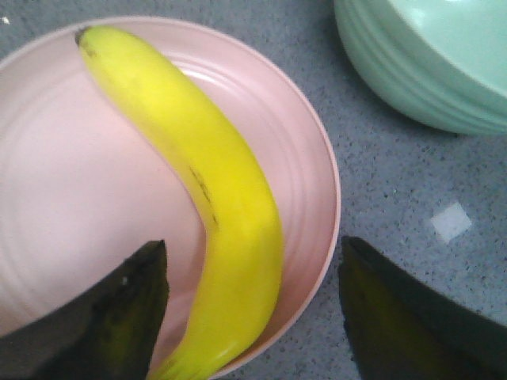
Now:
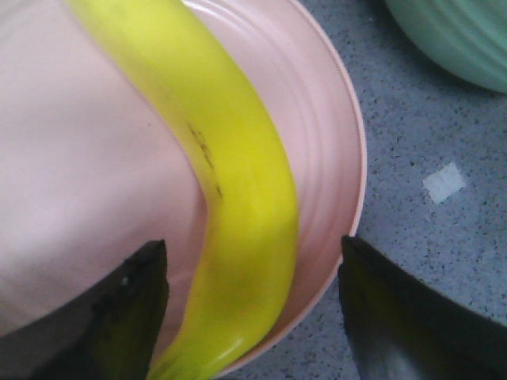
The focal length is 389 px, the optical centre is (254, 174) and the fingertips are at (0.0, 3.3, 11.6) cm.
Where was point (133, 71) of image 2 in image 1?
[146, 128]
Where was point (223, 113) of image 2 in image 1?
[217, 157]
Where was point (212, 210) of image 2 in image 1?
[210, 237]
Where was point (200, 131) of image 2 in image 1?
[199, 173]
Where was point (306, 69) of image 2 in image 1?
[289, 120]
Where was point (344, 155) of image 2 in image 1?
[322, 189]
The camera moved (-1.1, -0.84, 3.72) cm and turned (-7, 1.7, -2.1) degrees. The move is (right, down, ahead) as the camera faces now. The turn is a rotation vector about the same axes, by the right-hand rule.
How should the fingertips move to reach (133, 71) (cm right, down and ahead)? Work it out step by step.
Same point in image 1: (146, 128)
Lens distortion: small
Corrected for the turn = (146, 128) rotated by (7, -1.7, 2.1) degrees = (134, 74)
Parallax in y = 74 - 71 = 3 px, too small to triangulate
Estimated depth: about 16.0 cm
Right of the camera = (x - centre x) * depth / focal length = (133 - 254) * 16.0 / 389 = -5.0 cm
Down from the camera = (y - centre y) * depth / focal length = (71 - 174) * 16.0 / 389 = -4.2 cm
From the fingertips = (right, down, depth) - fingertips = (-5.0, -4.2, 16.0) - (0.0, 3.3, 11.6) = (-5.0, -7.5, 4.4) cm
Between the fingers? no
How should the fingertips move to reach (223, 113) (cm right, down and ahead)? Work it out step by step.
Same point in image 1: (217, 157)
Lens distortion: small
Corrected for the turn = (217, 157) rotated by (7, -1.7, 2.1) degrees = (206, 107)
Parallax in x = 206 - 223 = -17 px
Pixels from centre = 206 - 254 = -48 px
Depth = (focal length * move right - pixels from centre * move ahead) / parallax = (389 * (-1.1) - (-48) * 3.72) / (-17) = (-427.9 - (-178.56)) / (-17) = -249.34 / (-17) = 14.7 cm
Right of the camera = (x - centre x) * depth / focal length = (223 - 254) * 14.7 / 389 = -1.2 cm
Down from the camera = (y - centre y) * depth / focal length = (113 - 174) * 14.7 / 389 = -2.3 cm
From the fingertips = (right, down, depth) - fingertips = (-1.2, -2.3, 14.7) - (0.0, 3.3, 11.6) = (-1.2, -5.6, 3.1) cm
Between the fingers? no
